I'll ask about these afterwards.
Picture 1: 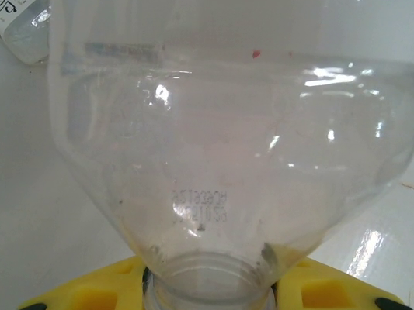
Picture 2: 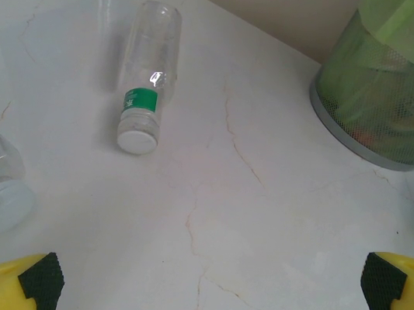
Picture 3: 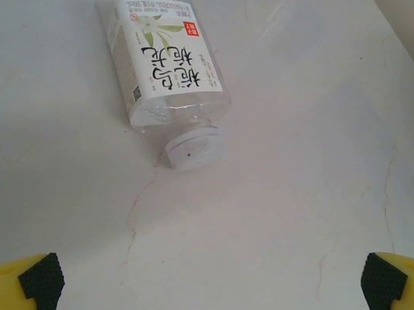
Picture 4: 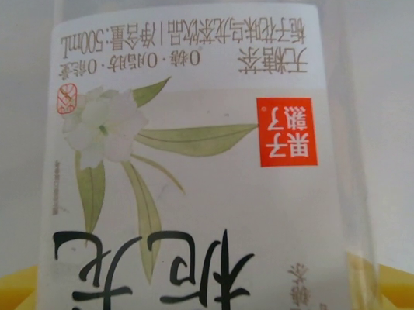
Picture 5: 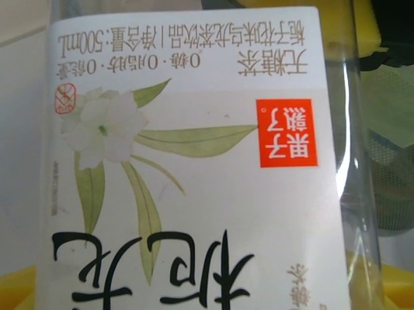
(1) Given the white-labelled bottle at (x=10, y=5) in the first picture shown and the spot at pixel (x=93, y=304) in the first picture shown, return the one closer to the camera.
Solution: The spot at pixel (x=93, y=304) in the first picture shown
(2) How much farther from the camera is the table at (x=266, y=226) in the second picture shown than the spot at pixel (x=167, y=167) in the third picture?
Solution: 82 millimeters
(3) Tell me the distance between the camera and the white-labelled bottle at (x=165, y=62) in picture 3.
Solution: 206 millimeters
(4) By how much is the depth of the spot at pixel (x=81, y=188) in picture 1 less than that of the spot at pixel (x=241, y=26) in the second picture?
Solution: 324 millimeters
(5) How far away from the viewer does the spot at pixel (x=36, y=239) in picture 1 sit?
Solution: 210 millimeters
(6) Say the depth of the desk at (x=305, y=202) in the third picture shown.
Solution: 281 millimeters
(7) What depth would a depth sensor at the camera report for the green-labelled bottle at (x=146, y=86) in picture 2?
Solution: 313 millimeters
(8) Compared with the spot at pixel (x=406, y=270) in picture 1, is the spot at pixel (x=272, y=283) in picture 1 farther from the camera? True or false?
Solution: False
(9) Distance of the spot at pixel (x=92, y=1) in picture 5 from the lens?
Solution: 60 millimeters
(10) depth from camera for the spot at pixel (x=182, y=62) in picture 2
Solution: 434 millimeters
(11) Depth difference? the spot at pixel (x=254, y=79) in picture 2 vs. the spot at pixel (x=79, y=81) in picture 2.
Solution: 101 millimeters
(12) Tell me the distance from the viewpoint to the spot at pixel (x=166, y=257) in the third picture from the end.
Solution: 204 millimeters
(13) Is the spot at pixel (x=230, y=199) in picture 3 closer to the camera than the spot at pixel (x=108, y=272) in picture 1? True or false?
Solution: False
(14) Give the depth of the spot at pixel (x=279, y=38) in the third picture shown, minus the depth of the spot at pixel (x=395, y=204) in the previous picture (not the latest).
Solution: 237 millimeters
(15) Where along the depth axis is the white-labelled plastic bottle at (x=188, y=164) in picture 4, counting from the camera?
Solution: 53 millimeters
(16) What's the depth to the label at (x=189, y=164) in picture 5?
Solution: 52 millimeters
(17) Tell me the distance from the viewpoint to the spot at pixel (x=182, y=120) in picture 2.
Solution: 367 millimeters
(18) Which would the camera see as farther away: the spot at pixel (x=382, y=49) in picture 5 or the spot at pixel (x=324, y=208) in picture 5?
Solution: The spot at pixel (x=382, y=49) in picture 5
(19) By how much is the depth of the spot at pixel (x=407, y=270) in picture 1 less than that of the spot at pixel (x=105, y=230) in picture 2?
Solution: 48 millimeters
